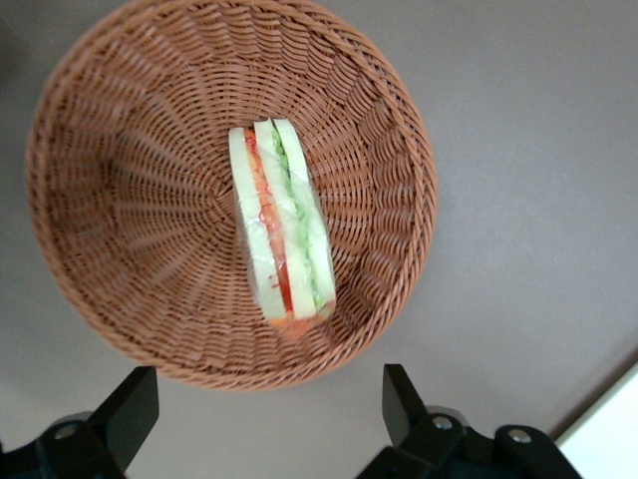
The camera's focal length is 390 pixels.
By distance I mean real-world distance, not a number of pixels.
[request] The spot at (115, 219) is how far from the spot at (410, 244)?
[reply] around 24 cm
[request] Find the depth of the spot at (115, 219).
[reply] around 33 cm
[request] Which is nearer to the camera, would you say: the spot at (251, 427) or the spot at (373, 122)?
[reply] the spot at (373, 122)
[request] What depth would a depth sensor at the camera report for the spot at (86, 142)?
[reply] around 29 cm
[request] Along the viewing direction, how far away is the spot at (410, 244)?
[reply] around 28 cm
